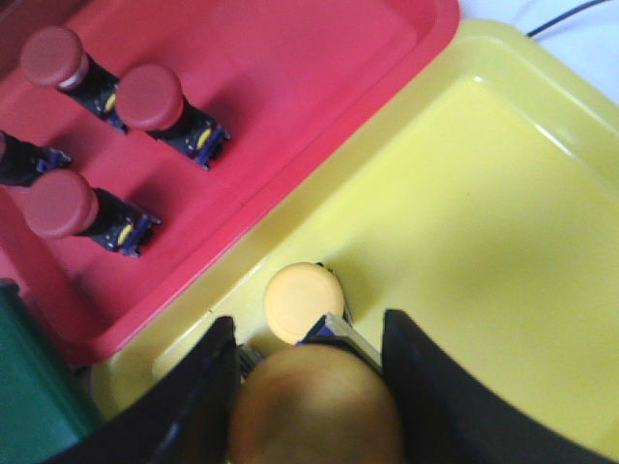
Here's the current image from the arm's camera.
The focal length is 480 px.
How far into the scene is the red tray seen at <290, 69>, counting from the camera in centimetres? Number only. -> 33.0
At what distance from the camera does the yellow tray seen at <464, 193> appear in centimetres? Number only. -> 29.1
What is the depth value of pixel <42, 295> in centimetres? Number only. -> 29.6
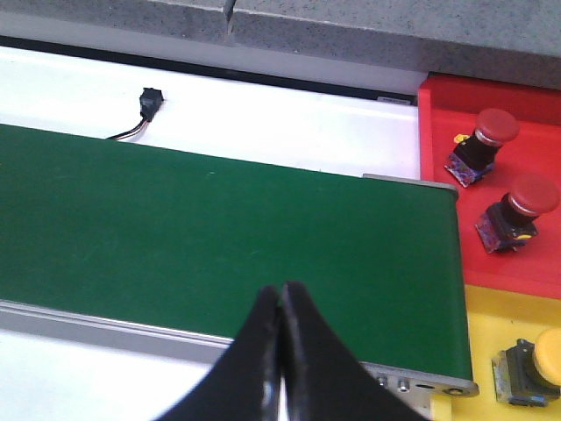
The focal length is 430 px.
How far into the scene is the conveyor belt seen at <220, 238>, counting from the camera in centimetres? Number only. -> 31.9
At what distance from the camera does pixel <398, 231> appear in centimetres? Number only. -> 32.8
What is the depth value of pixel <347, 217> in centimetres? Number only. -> 33.3
